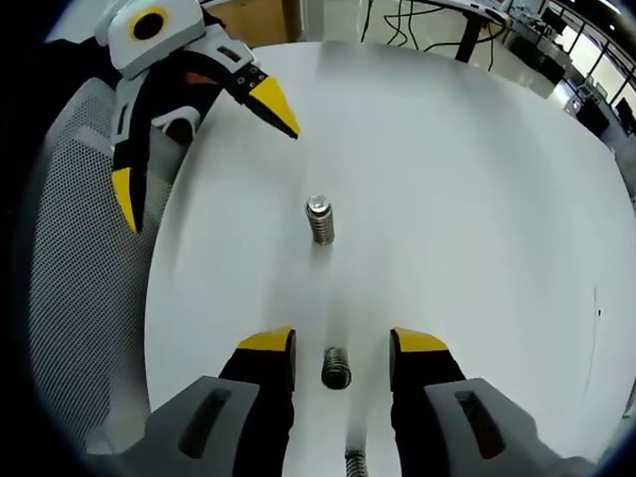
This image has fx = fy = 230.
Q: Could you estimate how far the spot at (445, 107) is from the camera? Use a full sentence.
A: Looking through the camera, the spot at (445, 107) is about 0.225 metres away.
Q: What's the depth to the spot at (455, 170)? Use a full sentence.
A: The depth of the spot at (455, 170) is 0.191 metres.
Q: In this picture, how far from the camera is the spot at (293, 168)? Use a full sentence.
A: From where the picture was taken, the spot at (293, 168) is about 0.203 metres away.
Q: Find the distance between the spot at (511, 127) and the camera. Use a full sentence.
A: The range from the camera to the spot at (511, 127) is 0.213 metres.
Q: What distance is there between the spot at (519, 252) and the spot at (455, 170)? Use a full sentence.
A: The distance separating the spot at (519, 252) and the spot at (455, 170) is roughly 0.109 metres.
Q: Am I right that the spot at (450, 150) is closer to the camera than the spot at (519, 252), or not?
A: Nope.
